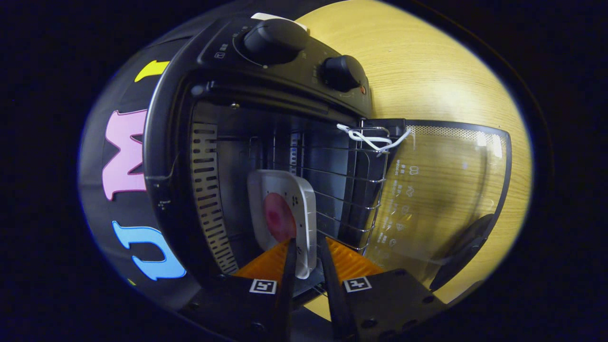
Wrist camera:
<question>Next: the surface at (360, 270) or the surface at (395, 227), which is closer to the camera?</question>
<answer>The surface at (360, 270).</answer>
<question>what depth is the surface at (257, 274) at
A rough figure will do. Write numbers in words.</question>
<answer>Seven centimetres.</answer>
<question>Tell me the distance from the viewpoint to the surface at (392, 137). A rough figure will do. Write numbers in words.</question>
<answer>Twelve centimetres.</answer>
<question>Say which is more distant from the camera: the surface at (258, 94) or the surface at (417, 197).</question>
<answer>The surface at (417, 197).</answer>
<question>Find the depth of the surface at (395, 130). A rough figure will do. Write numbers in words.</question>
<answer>Eleven centimetres.</answer>
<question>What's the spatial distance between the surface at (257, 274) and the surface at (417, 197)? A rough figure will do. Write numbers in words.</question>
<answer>Sixteen centimetres.</answer>
